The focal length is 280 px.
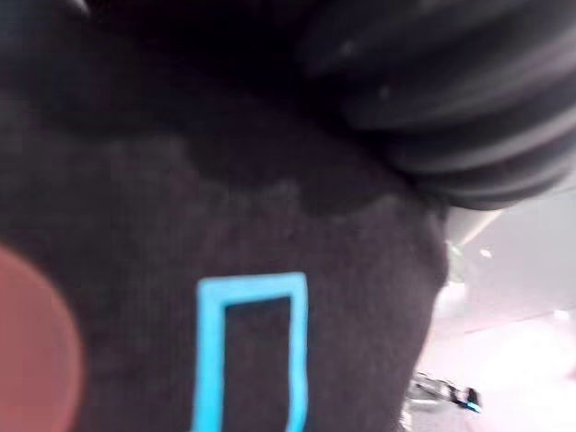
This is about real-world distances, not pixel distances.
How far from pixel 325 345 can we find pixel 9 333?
88 mm

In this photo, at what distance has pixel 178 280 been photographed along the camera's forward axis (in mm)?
98

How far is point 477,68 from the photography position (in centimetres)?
6.6

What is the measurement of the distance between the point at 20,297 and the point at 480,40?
0.137 metres

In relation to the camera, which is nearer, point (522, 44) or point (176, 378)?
point (522, 44)

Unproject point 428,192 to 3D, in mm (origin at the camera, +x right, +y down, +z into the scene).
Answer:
(43, -7, 86)

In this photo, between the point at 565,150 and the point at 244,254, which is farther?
the point at 244,254

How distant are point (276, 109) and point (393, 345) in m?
0.063

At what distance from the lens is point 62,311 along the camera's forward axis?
8.5 centimetres

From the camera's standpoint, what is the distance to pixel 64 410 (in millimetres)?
79

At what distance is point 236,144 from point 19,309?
0.263 ft

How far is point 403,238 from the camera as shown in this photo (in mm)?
74

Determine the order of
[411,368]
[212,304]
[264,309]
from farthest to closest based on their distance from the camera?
[212,304], [411,368], [264,309]

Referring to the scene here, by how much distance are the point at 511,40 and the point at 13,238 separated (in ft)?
0.425

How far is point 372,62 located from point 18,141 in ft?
0.284

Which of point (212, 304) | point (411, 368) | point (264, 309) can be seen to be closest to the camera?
point (264, 309)

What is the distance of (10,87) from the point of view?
65mm

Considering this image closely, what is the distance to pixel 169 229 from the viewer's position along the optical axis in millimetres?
100

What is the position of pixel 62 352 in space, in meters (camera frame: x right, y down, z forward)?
(-0.065, 0.039, 0.082)

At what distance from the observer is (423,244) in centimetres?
7.7

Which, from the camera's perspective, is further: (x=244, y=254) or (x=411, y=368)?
(x=244, y=254)

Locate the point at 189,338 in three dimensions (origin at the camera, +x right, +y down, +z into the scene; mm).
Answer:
(-32, 40, 91)

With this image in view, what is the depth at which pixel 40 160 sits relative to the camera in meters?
0.065
